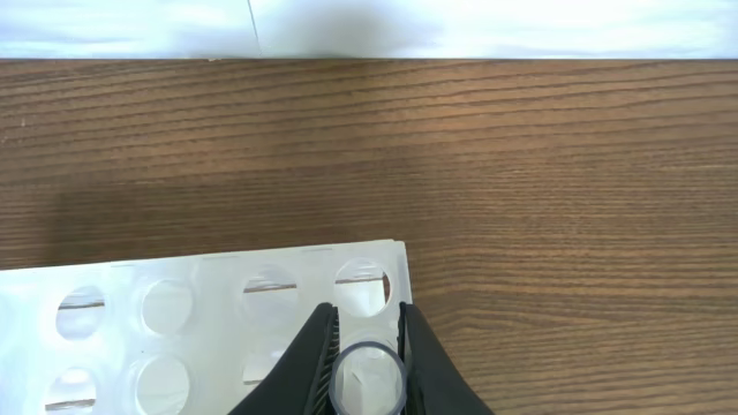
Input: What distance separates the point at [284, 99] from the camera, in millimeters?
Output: Somewhere near 243 millimeters.
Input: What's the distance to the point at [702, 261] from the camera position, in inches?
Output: It's about 9.2 inches away.
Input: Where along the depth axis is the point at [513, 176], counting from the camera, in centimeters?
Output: I'd estimate 24.0 centimeters.
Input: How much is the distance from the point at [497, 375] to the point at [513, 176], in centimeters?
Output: The distance is about 11.9 centimeters.
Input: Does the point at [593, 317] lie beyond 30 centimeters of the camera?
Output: no
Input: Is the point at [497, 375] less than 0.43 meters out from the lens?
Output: yes
